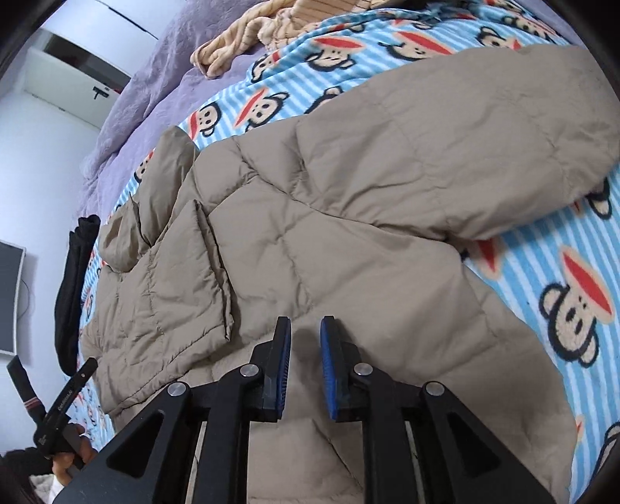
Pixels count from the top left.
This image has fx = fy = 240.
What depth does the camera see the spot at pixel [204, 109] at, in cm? Somewhere near 30.0 centimetres.
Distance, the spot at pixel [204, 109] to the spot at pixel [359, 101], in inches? About 10.9 inches, straight-line.
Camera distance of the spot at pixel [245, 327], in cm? Depth: 15.6 centimetres.
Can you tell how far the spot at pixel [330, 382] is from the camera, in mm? I'd say 77 millimetres.
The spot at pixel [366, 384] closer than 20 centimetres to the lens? Yep
